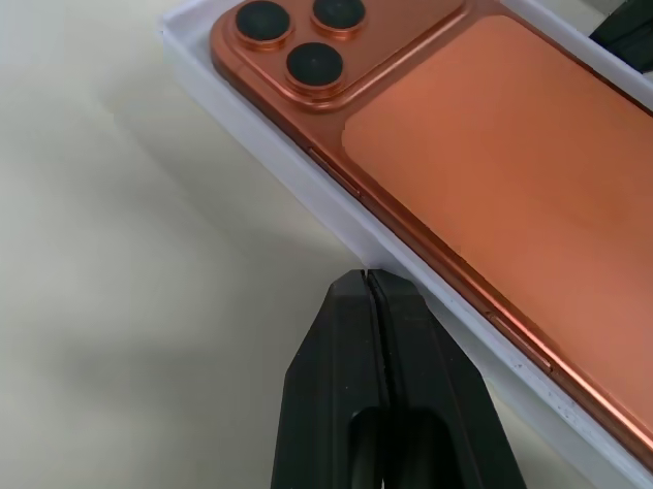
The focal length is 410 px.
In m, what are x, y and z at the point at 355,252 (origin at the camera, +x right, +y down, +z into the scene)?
(0.007, 0.002, 0.100)

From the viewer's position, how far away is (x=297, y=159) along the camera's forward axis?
0.09 m

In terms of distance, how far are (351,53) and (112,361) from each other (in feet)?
0.30

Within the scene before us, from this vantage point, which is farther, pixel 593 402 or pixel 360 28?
pixel 360 28

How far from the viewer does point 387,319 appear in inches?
2.76

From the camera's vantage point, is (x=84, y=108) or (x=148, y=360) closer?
(x=148, y=360)

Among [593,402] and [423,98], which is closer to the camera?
[593,402]

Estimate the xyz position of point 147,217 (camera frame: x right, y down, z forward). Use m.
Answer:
(-0.045, -0.007, 0.103)

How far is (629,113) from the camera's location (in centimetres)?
10.2

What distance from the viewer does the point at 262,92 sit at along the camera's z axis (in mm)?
93

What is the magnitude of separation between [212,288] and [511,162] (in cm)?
7.6

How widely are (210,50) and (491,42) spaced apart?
72 mm

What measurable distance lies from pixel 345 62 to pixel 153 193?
0.06m

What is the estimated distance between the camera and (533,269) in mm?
84

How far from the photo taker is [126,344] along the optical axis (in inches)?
3.58

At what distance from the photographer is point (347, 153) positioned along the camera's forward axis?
9.0 centimetres

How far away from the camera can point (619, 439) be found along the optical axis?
7.4 centimetres

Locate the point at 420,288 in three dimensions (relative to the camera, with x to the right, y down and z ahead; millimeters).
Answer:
(20, 9, 85)

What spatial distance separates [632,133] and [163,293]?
0.12 metres

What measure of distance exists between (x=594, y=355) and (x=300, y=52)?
0.09m

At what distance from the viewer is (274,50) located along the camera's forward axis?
0.315 feet
